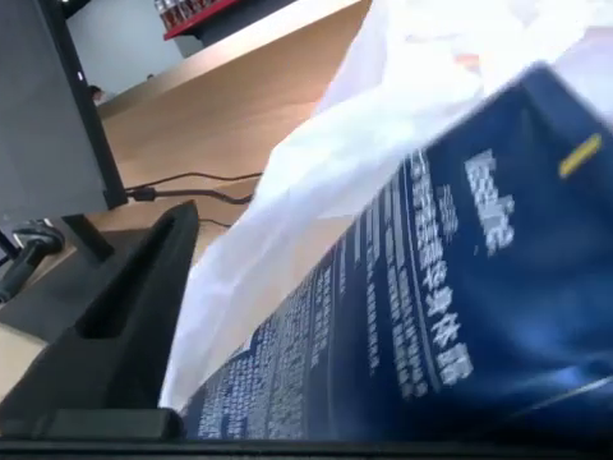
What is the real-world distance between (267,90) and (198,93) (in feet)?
0.337

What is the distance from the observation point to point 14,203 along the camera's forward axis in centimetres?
44.1

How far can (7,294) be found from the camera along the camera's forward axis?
594 mm

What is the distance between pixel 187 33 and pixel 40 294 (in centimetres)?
193.3

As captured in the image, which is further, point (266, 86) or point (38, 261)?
point (38, 261)

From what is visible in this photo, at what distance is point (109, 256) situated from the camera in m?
0.534

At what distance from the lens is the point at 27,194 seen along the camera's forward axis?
1.351ft

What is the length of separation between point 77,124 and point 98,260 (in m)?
0.265

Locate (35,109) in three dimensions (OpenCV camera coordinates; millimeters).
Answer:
(-218, -97, 340)

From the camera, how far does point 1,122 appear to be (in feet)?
1.278

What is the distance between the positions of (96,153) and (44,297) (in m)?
0.305

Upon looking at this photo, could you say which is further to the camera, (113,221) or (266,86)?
(113,221)

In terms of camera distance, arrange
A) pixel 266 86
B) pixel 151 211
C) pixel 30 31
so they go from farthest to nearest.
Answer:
pixel 151 211 > pixel 266 86 > pixel 30 31

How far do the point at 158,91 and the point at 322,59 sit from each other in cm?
16.8

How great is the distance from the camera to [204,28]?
209.8cm

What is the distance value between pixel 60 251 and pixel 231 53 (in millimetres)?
502

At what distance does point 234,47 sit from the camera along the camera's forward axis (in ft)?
1.172

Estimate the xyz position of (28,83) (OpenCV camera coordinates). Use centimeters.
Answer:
(-21.8, -11.5, 33.2)

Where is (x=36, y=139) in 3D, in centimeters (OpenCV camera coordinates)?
(-22.9, -7.6, 35.8)

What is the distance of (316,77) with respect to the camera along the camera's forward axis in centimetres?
43.4

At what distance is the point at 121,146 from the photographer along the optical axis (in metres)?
0.659

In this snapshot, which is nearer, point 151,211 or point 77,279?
point 77,279

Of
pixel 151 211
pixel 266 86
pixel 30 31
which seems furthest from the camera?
pixel 151 211
